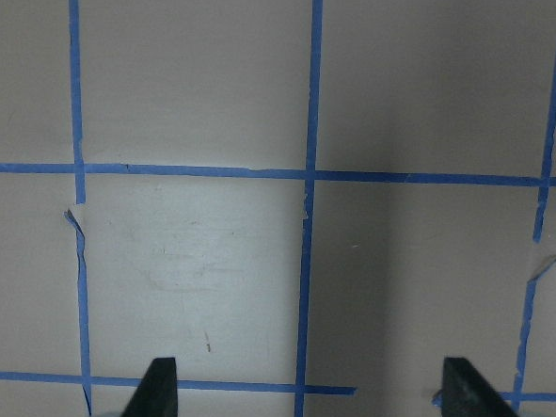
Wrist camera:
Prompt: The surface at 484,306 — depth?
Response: That's 472 mm.

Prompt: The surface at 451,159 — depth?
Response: That's 448 mm.

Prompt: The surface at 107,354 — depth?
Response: That's 485 mm.

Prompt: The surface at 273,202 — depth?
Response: That's 457 mm.

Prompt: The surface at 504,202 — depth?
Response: That's 454 mm.

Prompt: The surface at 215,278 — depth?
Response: That's 470 mm.

